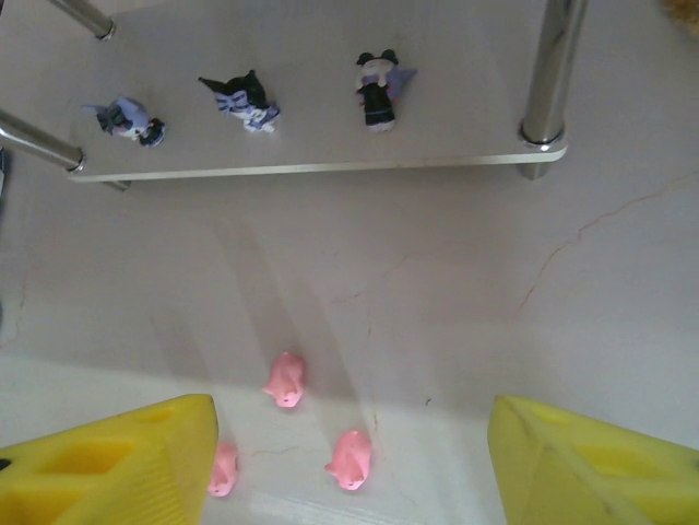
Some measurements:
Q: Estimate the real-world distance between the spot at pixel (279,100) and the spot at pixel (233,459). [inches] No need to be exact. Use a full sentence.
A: The spot at pixel (233,459) lies at a distance from the spot at pixel (279,100) of about 13in.
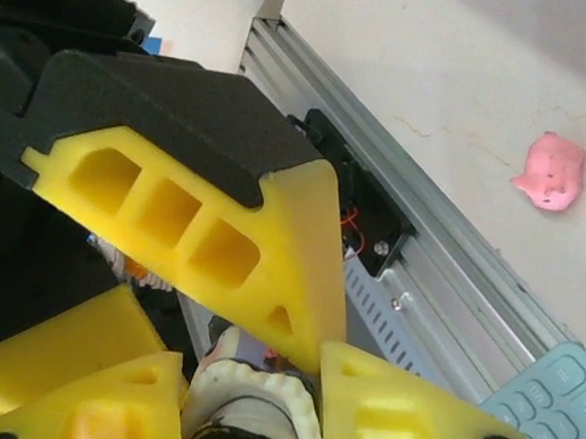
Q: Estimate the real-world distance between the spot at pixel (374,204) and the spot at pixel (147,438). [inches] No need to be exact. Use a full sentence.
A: The spot at pixel (147,438) lies at a distance from the spot at pixel (374,204) of about 17in.
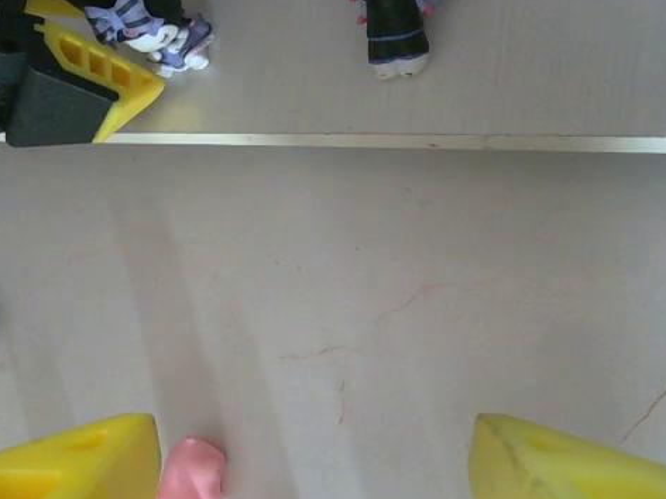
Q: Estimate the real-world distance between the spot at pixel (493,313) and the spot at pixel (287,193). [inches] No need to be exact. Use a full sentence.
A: The spot at pixel (287,193) lies at a distance from the spot at pixel (493,313) of about 5in.
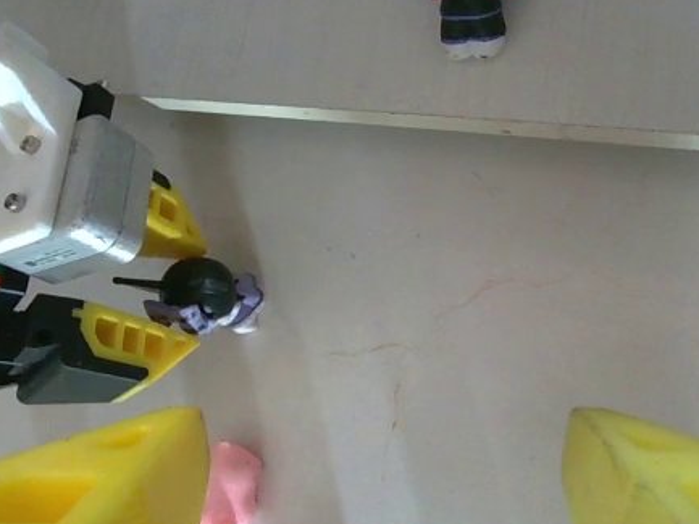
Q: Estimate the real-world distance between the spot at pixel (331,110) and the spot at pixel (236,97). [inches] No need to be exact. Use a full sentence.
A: The spot at pixel (236,97) lies at a distance from the spot at pixel (331,110) of about 2in.
